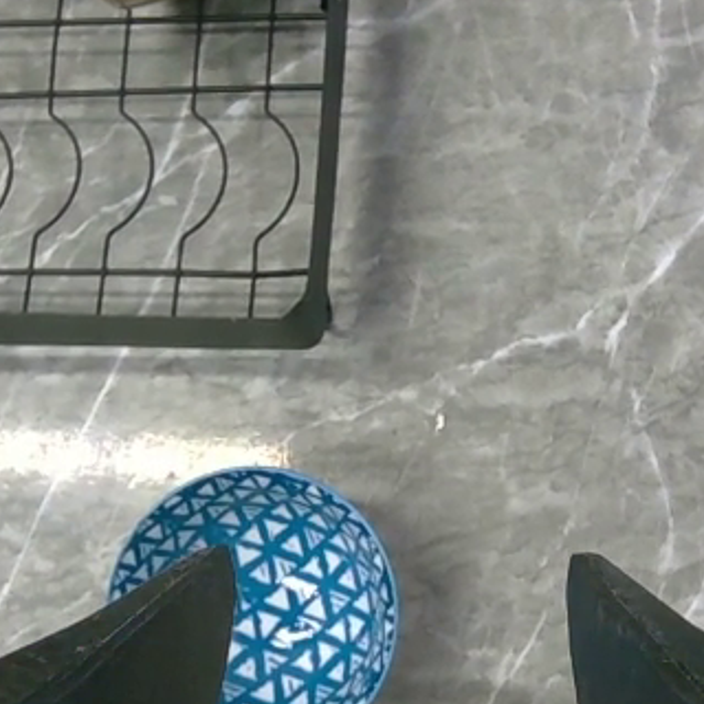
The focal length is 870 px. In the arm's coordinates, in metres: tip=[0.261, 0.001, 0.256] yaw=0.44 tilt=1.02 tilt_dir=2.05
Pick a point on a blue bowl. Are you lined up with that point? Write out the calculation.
Blue bowl: pixel (317, 599)
Where the gripper would land, going straight down: (463, 582)
Error right in the image ≈ -0.064 m
Error up in the image ≈ -0.007 m
Image right, in the arm's axes = (cos(yaw), sin(yaw)) = (cos(0.44), sin(0.44)) = (0.905, 0.426)
Image up, in the arm's axes = (-sin(yaw), cos(yaw)) = (-0.426, 0.905)
Move = error right × image right + error up × image up = -0.064 × (0.905, 0.426) + (-0.007) × (-0.426, 0.905) = (-0.055, -0.034) m
Goal = tip + move = (0.261, 0.001) + (-0.055, -0.034) = (0.206, -0.033) m
Length of the move = √((-0.055)² + (-0.034)²) = 0.065 m
Lined up (within 0.02 m)? 0.065 ≥ 0.02, so no
